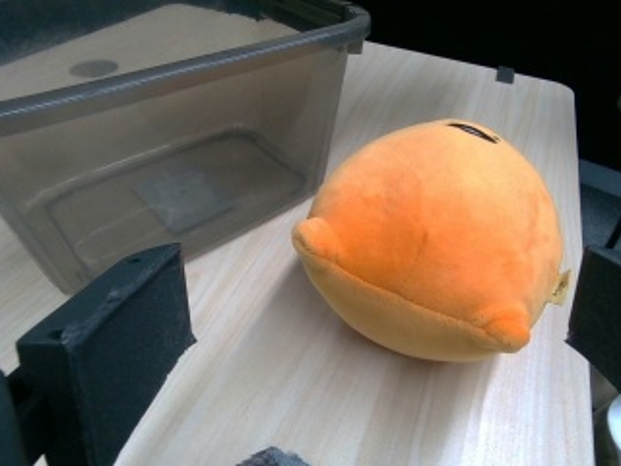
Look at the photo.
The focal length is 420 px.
(1) Say the depth of point x=228, y=443.
Solution: 19.7 cm.
(2) the depth at point x=581, y=336?
Solution: 8.0 cm.
(3) Could you check if point x=425, y=443 is closer to the camera than 30 cm? Reply YES or NO.
Solution: YES.
(4) Checking: how far is point x=505, y=187 from my camera right now?
Solution: 18.5 cm.
(5) Depth check: which is nearer the camera, point x=109, y=309 or point x=288, y=66?
Solution: Point x=109, y=309.
(6) Not the pixel distance, the real one: how far is point x=109, y=309 from point x=581, y=336?
Solution: 8.7 cm.
